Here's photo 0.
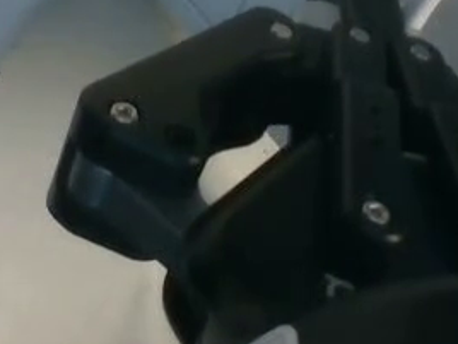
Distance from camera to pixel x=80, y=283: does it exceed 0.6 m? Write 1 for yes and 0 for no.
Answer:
1
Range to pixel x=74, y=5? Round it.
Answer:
0.59 m
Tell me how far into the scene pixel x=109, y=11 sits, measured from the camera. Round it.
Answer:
0.61 m
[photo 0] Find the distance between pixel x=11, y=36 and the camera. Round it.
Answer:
0.55 m
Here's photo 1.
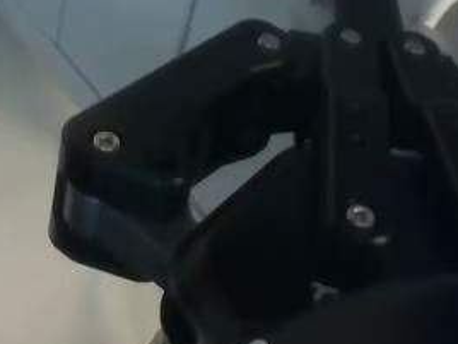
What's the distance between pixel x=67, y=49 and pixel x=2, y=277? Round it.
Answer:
0.35 m
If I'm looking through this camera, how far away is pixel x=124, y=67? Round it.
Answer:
0.44 m
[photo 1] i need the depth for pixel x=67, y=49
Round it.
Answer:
0.47 m
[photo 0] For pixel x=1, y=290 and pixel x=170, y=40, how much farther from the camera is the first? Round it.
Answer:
0.11 m
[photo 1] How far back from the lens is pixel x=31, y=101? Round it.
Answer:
0.65 m
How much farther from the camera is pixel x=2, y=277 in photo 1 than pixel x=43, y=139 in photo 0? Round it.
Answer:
0.11 m
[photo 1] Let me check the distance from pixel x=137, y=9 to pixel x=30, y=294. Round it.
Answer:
0.46 m
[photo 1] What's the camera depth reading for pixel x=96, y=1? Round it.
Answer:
0.43 m
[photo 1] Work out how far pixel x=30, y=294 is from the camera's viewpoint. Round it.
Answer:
0.83 m
